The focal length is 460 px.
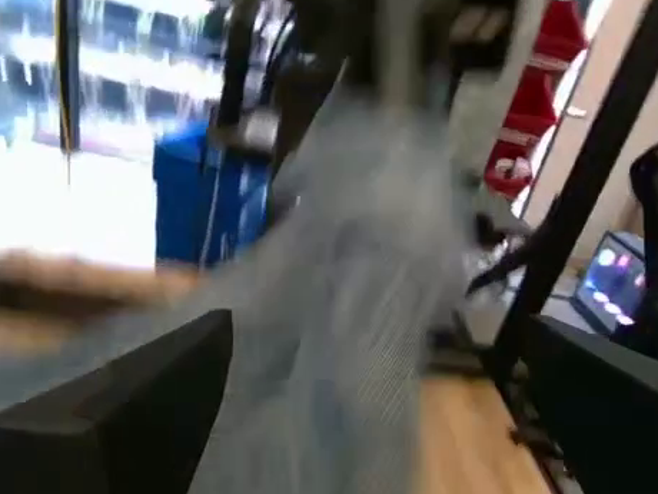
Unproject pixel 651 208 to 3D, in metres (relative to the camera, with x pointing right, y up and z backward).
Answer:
(0.525, 0.063, -0.736)

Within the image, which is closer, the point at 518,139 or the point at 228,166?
the point at 228,166

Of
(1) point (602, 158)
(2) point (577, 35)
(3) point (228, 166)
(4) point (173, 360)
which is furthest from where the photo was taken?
(2) point (577, 35)

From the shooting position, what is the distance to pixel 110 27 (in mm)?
2790

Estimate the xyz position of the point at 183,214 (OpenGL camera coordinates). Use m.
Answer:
(-0.652, 0.148, -2.097)

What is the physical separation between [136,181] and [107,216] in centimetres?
62.6

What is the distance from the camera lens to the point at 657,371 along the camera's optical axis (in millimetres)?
73

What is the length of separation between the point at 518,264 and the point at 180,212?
175.3cm

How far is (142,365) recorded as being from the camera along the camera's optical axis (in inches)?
2.96

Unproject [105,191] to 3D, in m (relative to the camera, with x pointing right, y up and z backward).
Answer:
(-1.422, 0.355, -2.966)

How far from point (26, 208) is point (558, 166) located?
3076 mm

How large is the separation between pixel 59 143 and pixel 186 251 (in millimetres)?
1519

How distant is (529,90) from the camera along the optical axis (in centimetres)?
237.1

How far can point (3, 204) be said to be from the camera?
2530 mm

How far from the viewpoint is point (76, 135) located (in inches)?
118.30

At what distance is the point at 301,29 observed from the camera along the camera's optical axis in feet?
0.827

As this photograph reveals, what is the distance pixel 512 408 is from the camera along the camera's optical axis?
2.145ft

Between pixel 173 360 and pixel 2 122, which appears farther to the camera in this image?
pixel 2 122

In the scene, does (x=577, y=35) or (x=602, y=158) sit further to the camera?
(x=577, y=35)

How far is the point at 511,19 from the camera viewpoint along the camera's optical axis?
291mm

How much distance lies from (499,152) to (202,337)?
260.7cm

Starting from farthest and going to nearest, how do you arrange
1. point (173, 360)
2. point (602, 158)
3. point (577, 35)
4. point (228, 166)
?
point (577, 35) → point (228, 166) → point (602, 158) → point (173, 360)

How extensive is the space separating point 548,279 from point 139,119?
3000 mm
